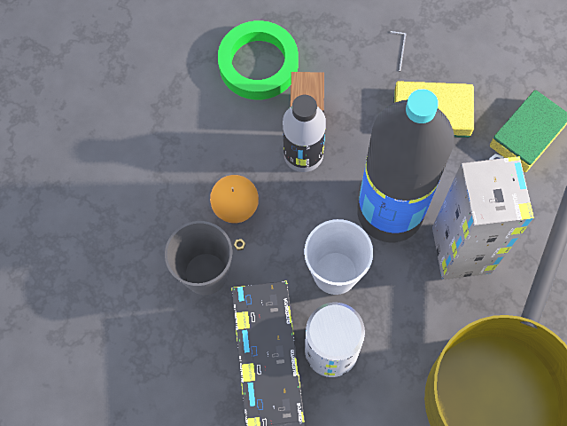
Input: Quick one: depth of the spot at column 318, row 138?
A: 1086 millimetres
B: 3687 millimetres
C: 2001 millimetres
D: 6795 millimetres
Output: A
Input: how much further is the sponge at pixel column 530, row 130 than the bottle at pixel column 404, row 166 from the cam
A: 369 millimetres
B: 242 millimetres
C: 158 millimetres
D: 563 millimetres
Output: B
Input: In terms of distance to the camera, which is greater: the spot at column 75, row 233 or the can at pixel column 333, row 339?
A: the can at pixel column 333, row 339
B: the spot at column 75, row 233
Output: B
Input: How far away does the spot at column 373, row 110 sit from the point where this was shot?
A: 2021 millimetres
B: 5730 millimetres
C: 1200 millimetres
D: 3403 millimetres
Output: C
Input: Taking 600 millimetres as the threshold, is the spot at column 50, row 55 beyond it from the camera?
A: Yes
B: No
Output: A
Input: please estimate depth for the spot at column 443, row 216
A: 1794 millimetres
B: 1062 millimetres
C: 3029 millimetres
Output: B
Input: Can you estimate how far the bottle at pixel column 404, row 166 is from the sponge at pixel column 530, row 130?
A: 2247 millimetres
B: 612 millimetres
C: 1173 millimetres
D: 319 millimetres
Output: D
